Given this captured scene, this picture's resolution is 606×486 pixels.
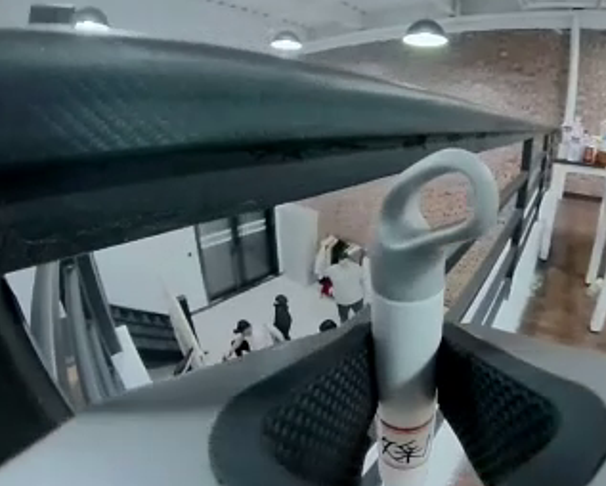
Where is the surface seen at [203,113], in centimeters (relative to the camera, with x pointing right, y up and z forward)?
(-4.0, 4.6, 10.6)

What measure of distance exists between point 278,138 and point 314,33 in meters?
6.81

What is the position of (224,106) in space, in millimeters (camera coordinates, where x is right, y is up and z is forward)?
(-34, 52, 111)

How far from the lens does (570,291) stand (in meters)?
1.25

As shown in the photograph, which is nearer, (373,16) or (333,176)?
(333,176)

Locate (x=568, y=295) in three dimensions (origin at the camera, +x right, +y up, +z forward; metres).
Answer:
(1.475, -0.405, 1.235)

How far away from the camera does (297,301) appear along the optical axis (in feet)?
22.03

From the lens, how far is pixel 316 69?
0.14 m

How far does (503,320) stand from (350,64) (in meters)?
5.45

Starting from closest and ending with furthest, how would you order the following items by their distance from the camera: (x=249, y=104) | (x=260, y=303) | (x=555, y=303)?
(x=249, y=104), (x=555, y=303), (x=260, y=303)

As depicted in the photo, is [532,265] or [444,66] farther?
[444,66]

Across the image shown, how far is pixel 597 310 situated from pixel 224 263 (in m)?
6.65

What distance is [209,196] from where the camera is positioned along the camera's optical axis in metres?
0.13

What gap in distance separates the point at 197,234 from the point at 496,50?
6.33 metres

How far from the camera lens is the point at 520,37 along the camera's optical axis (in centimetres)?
255.2

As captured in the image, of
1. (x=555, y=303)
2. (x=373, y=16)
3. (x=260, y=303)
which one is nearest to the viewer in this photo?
(x=555, y=303)

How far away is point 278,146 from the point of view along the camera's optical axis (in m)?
0.14

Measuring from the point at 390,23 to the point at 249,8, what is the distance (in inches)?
105.40

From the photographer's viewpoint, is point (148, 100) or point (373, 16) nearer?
point (148, 100)

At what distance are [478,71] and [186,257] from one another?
6253mm

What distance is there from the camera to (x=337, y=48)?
508.4cm

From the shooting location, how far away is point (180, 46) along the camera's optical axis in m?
0.10

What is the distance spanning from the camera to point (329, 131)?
0.15m
